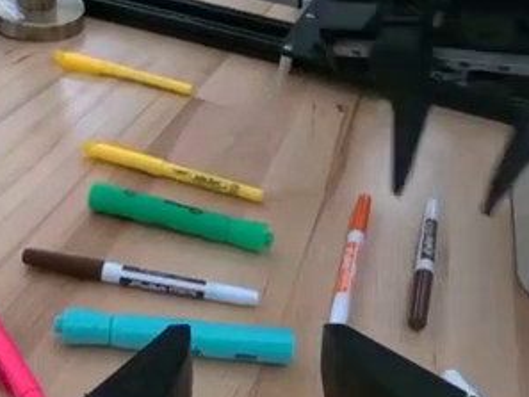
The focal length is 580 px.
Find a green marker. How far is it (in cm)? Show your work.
Position in the image: (159, 212)
Endpoints: (90, 195), (272, 240)
Size in the image = √((272 − 90)² + (240 − 195)²) = 187 px
Physical size ≈ 12.1 cm
Depth = focal length × physical size ÷ size in the image = 580 × 12.1 ÷ 187 = 37.5 cm
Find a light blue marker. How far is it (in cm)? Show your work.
Position in the image: (253, 344)
Endpoints: (54, 324), (293, 347)
Size in the image = √((293 − 54)² + (347 − 324)²) = 240 px
Physical size ≈ 12.3 cm
Depth = focal length × physical size ÷ size in the image = 580 × 12.3 ÷ 240 = 29.7 cm
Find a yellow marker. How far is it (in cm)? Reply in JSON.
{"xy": [100, 150], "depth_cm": 42.6}
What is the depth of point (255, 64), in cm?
59.7
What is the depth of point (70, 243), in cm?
35.8
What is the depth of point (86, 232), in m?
0.369
